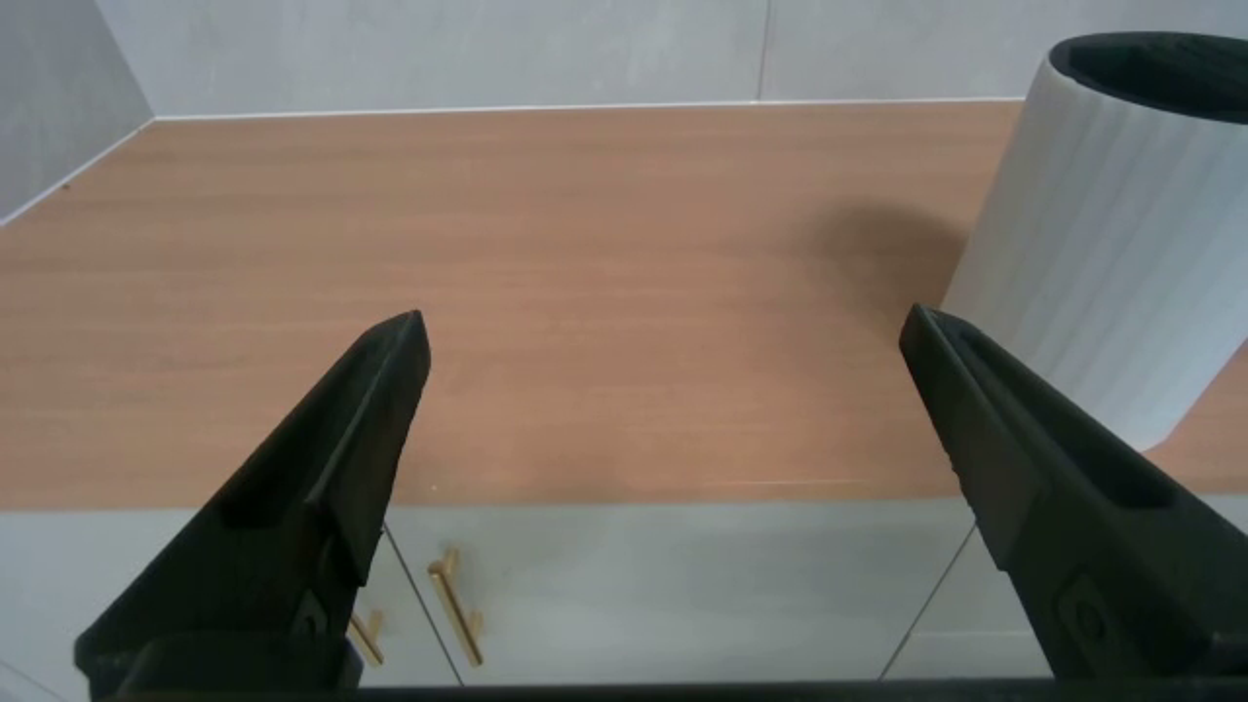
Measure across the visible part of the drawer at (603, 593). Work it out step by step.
Actual span ≈ 40.1 cm
Endpoints: (421, 596), (930, 589)
Span in the image = sqrt((930 - 421)^2 + (596 - 589)^2) = 509 px
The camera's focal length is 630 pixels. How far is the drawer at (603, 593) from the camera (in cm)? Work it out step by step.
Depth = focal length * actual span / span in the image = 630 * 40.1 / 509 = 49.6 cm
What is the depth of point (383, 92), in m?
0.80
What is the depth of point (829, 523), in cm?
41.5
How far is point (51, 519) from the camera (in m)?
0.37
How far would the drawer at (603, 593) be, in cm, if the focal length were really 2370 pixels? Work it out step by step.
Depth = focal length * actual span / span in the image = 2370 * 40.1 / 509 = 186.7 cm
